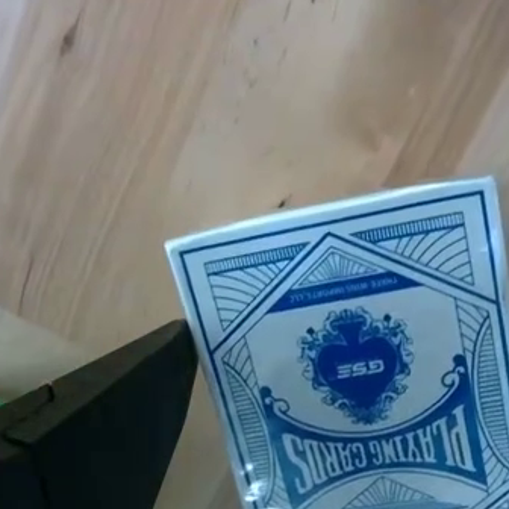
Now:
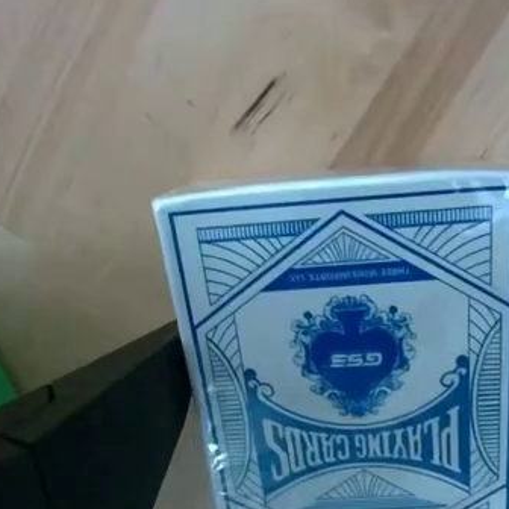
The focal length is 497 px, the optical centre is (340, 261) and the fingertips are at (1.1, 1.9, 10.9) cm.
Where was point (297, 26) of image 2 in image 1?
[298, 154]
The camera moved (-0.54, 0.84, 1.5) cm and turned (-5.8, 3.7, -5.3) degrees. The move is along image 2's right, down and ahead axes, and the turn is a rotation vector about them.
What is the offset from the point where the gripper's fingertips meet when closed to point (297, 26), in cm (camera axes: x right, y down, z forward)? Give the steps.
Same point in image 1: (298, 154)
Lens distortion: small
With the camera's turn undone = (298, 154) rotated by (5.8, -3.7, 5.3) degrees = (277, 94)
Parallax in y = 94 − 26 = 68 px
Pixels from centre = 94 − 261 = -167 px
Depth = (focal length × move down − pixels from centre × move ahead) / parallax = (497 × 0.84 − (-167) × 1.5) / 68 = (417.48 − (-250.5)) / 68 = 667.98 / 68 = 9.8 cm
Right of the camera = (x − centre x) × depth / focal length = (297 − 340) × 9.8 / 497 = -0.8 cm
Down from the camera = (y − centre y) × depth / focal length = (26 − 261) × 9.8 / 497 = -4.6 cm
Offset = (right, down, depth) − fingertips = (-0.8, -4.6, 9.8) − (1.1, 1.9, 10.9) = (-1.9, -6.5, -1.1) cm
If I closed now, would that point be between the fingertips? no
